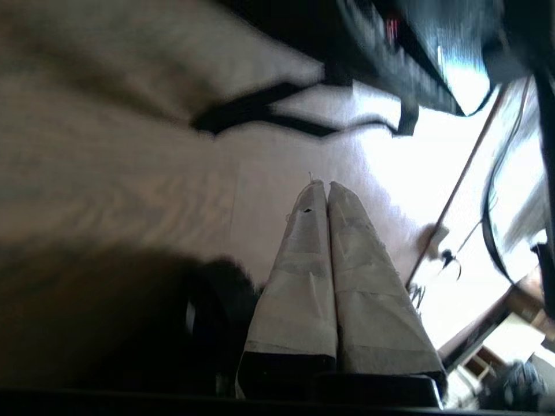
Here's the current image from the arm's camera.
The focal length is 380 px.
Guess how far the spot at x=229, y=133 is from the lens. 48.8 cm
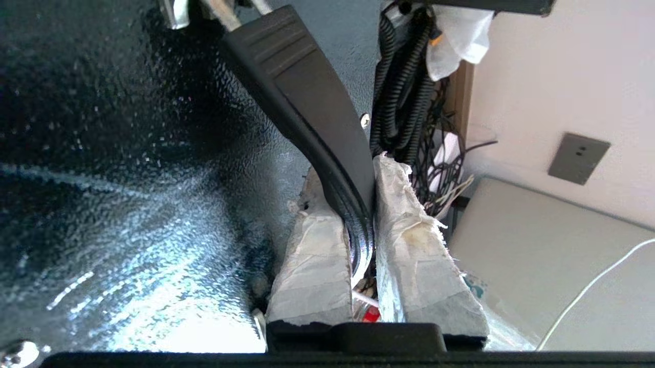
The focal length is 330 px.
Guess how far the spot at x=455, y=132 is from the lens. 79.2 cm
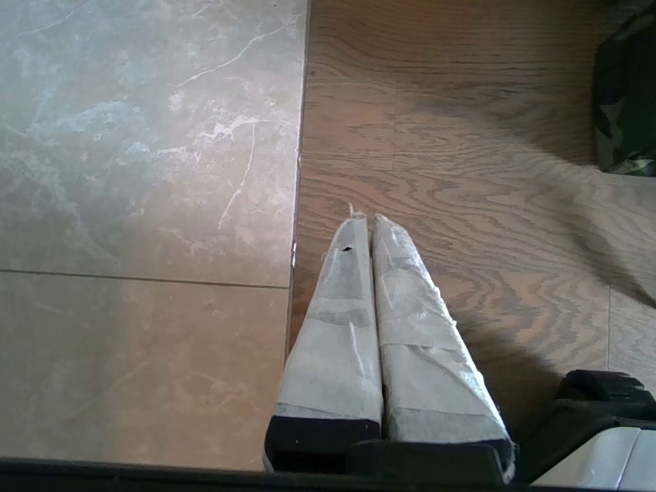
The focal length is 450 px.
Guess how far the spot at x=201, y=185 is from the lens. 60.4 cm
